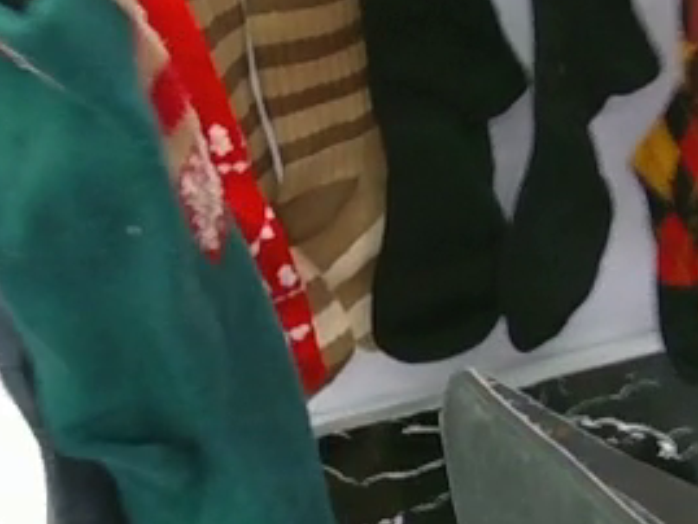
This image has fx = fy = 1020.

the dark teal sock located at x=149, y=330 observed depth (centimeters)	19.8
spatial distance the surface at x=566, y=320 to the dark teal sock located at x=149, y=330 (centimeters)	39.8
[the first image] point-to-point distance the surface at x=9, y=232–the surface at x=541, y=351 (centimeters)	46.0
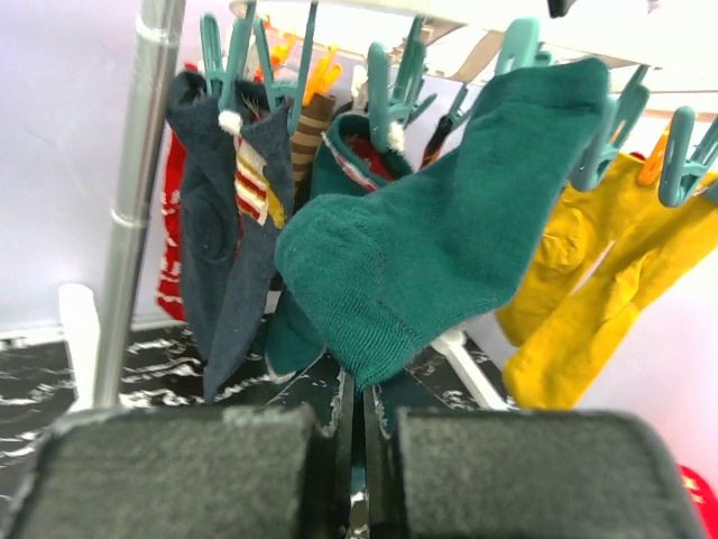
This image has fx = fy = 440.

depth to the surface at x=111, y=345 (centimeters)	35.4
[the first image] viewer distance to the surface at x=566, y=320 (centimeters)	56.4
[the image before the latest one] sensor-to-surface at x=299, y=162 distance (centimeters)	46.8
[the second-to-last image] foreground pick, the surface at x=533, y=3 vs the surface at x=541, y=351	surface at x=533, y=3
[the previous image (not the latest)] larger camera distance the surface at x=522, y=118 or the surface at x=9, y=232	surface at x=522, y=118
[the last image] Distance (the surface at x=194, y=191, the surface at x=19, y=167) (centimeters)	23.5
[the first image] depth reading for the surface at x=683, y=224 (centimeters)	52.0
